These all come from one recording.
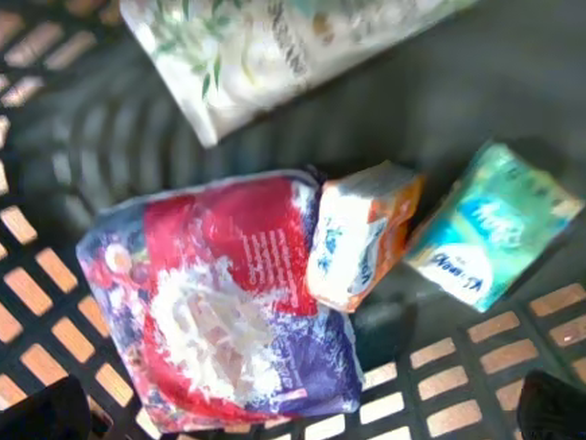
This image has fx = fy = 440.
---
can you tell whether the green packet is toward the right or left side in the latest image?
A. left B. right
B.
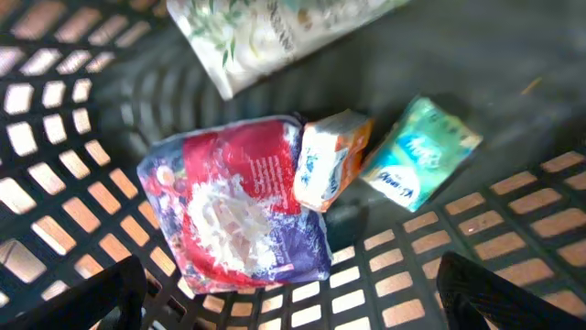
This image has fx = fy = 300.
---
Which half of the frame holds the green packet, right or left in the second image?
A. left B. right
B.
